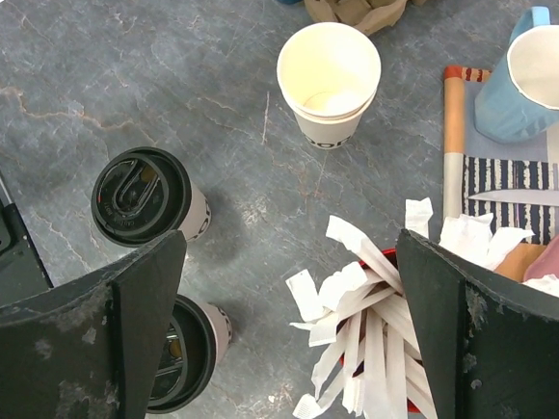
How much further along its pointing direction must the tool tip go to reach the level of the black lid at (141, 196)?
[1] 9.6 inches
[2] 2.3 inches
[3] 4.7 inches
3
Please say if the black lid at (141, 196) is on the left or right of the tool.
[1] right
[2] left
2
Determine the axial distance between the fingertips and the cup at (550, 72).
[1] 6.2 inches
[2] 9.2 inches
2
